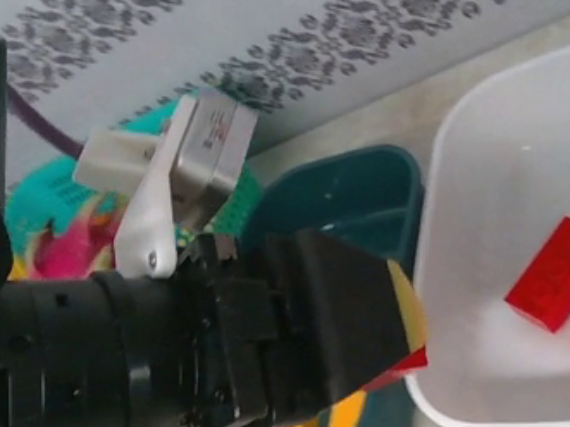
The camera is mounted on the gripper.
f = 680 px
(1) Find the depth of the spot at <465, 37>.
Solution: 0.567m
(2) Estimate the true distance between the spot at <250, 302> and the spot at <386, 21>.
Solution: 0.423m
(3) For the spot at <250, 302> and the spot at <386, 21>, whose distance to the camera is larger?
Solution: the spot at <386, 21>
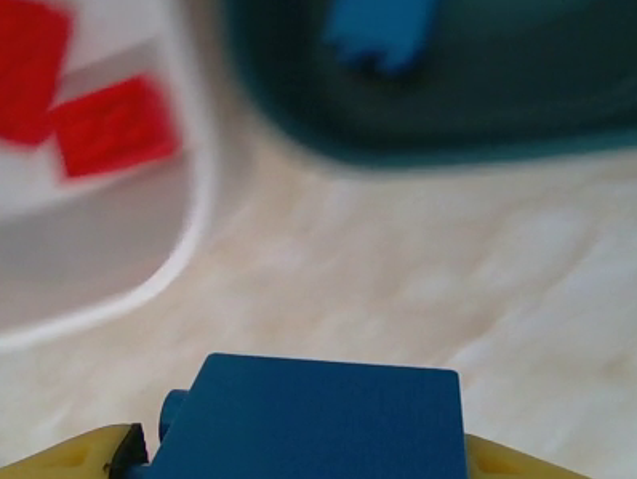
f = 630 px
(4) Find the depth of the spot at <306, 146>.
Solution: 0.191m
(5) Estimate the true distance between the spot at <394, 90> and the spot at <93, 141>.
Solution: 0.122m
